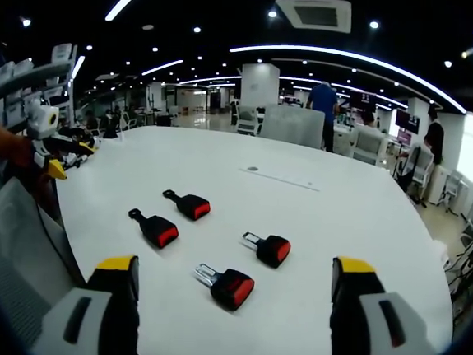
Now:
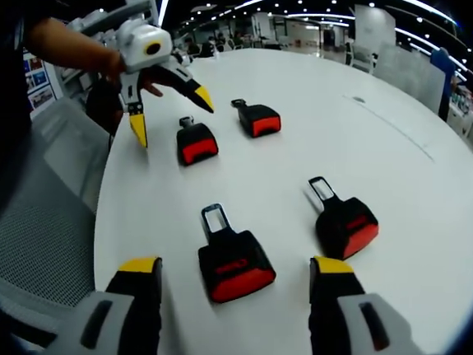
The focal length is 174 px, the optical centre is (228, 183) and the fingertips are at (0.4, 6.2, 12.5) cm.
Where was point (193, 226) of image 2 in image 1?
[192, 281]
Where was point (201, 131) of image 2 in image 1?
[162, 222]
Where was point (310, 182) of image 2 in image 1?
[243, 236]
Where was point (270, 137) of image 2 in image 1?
[205, 217]
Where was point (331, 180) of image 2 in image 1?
[253, 232]
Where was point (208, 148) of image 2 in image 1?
[173, 233]
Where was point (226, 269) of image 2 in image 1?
[233, 286]
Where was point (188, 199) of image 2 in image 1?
[177, 268]
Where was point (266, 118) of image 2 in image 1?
[201, 205]
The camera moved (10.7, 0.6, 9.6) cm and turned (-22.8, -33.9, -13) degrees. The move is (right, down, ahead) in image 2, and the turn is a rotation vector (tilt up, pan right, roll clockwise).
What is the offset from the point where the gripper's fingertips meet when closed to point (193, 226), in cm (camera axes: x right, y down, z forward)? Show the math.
In image 1: (192, 281)
Lens distortion: too large to triangulate
Estimated depth ≈ 16.6 cm
Right of the camera ≈ -3.5 cm
Down from the camera ≈ 4.3 cm
Offset = (right, down, depth) - fingertips = (-3.5, 4.3, 16.6) - (0.4, 6.2, 12.5) = (-3.9, -1.9, 4.1) cm
Between the fingers? no
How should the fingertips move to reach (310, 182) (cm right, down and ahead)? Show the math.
In image 1: (243, 236)
Lens distortion: too large to triangulate
Estimated depth ≈ 16.4 cm
Right of the camera ≈ 8.4 cm
Down from the camera ≈ -0.1 cm
Offset = (right, down, depth) - fingertips = (8.4, -0.1, 16.4) - (0.4, 6.2, 12.5) = (8.0, -6.3, 3.9) cm
Between the fingers? no
